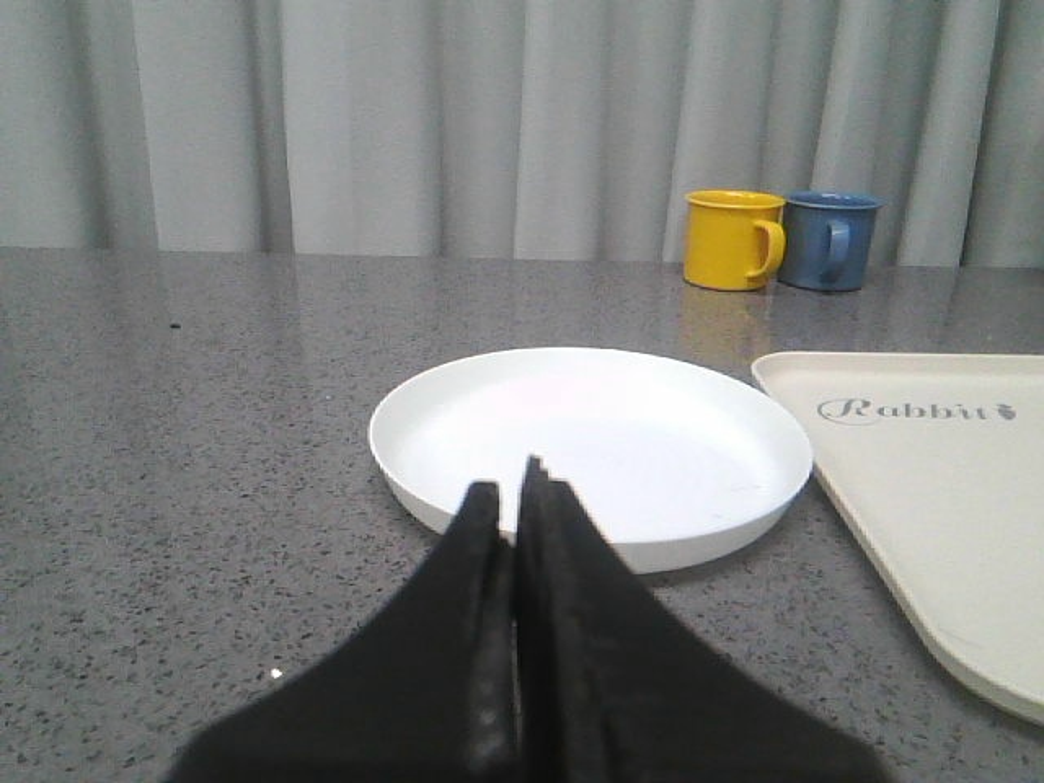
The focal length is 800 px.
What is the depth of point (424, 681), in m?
0.065
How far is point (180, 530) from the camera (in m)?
0.298
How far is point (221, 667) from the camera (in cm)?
23.2
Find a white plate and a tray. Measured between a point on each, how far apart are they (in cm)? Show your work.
White plate: pixel (682, 460), depth ≈ 35.7 cm
Tray: pixel (925, 439), depth ≈ 37.4 cm
Difference across the image ≈ 11.6 cm
Depth difference = 37.4 - 35.7 = 1.7 cm
Total distance = sqrt(difference across the image^2 + depth difference^2) = sqrt(11.6^2 + 1.7^2) = 11.7 cm
